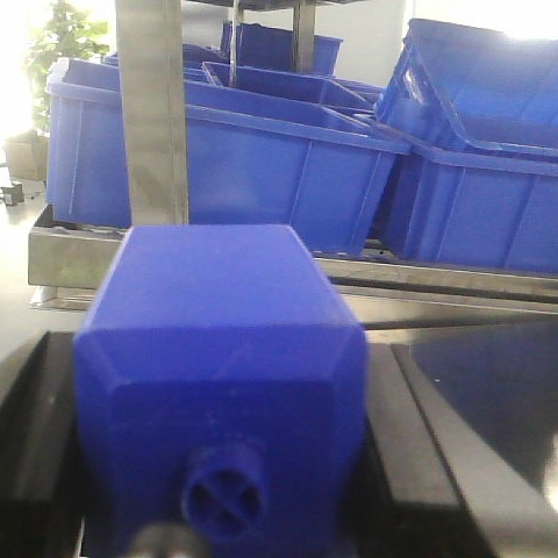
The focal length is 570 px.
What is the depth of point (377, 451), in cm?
8.1
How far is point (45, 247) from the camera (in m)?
0.665
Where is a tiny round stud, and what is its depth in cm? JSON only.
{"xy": [223, 496], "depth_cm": 7.9}
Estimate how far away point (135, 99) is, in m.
0.567
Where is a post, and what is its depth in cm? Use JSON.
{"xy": [154, 117], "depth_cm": 57.6}
